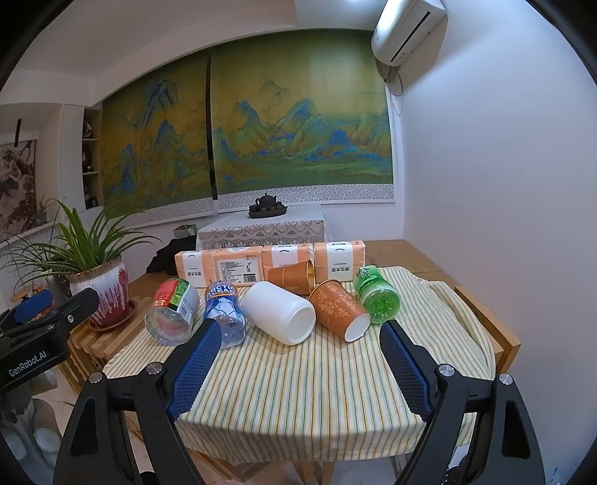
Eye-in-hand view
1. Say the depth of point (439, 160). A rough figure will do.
It's 111 centimetres away.
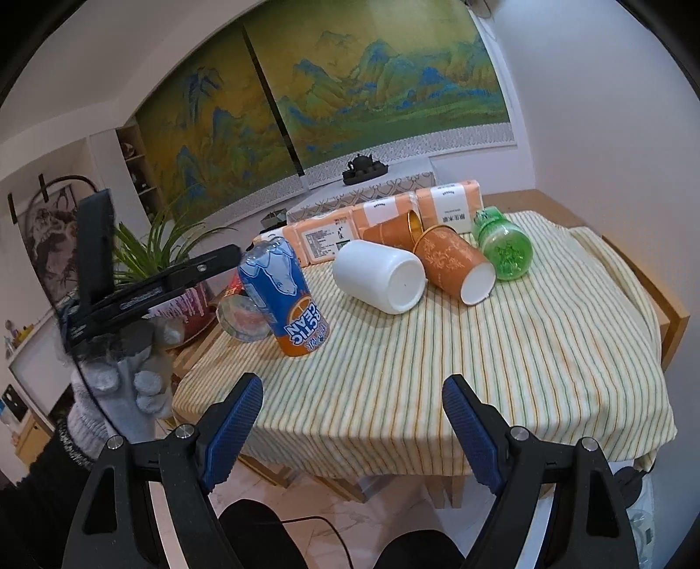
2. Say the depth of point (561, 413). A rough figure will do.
It's 14 centimetres away.
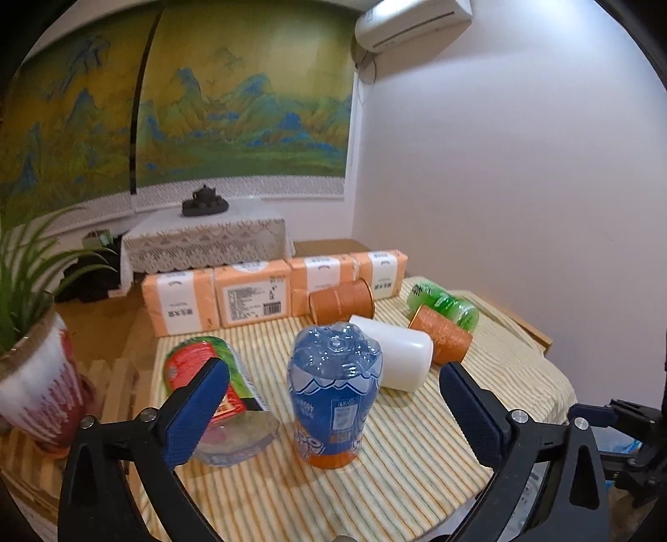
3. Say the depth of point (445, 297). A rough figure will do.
It's 39 centimetres away.
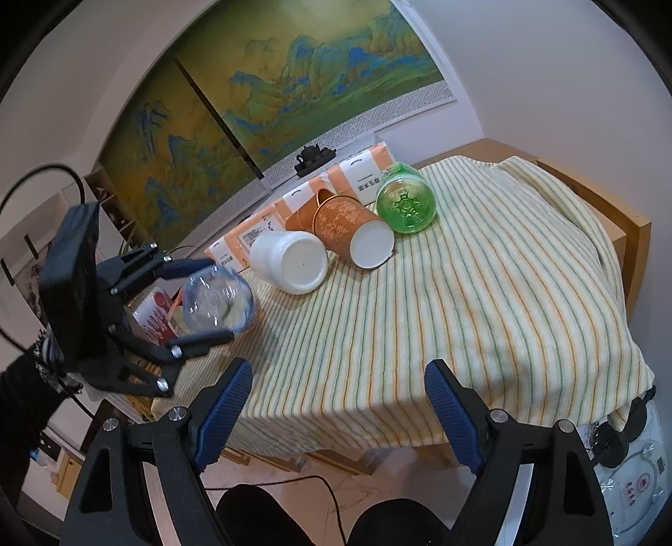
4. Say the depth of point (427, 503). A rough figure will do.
It's 56 centimetres away.
